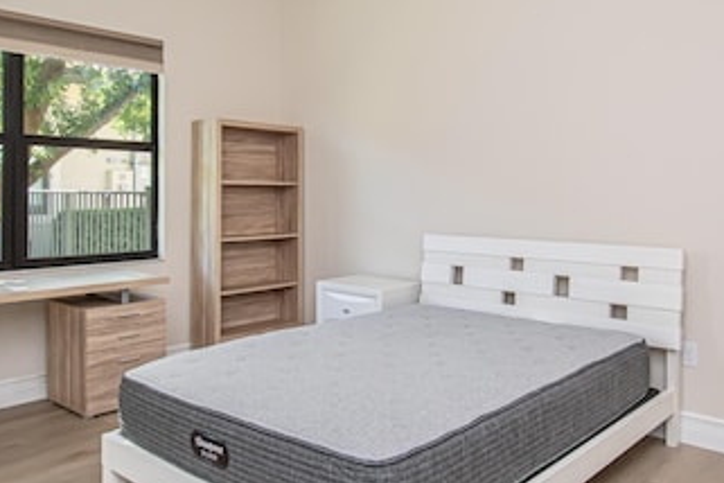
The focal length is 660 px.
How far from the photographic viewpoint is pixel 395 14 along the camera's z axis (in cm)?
397

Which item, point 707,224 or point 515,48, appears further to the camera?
point 515,48

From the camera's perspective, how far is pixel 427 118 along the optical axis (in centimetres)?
385

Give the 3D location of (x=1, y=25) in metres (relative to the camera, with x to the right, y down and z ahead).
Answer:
(-1.85, -1.13, 3.49)

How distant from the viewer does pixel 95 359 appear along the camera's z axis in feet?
11.3

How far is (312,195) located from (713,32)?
272cm

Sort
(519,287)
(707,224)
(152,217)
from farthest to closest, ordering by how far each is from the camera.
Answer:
(152,217), (519,287), (707,224)

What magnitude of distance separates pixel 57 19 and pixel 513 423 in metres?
3.16

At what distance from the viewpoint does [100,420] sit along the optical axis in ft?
11.2

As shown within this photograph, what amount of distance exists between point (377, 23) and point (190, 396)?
275 cm

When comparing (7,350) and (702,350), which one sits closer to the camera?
(702,350)

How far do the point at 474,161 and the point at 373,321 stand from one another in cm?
110

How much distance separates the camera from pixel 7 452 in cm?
303

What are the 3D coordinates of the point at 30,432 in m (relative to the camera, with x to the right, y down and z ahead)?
(-1.52, 0.86, 3.28)

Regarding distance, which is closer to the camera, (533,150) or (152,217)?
(533,150)

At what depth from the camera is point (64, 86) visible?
3.86 meters

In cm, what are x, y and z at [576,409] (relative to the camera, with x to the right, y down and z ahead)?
(74, 57, 226)

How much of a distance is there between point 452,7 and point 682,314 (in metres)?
2.04

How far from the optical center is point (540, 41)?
328cm

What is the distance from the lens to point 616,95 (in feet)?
9.93

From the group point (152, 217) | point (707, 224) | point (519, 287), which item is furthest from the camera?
point (152, 217)

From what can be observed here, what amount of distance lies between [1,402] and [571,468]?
2923 mm

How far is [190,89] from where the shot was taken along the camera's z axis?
422cm
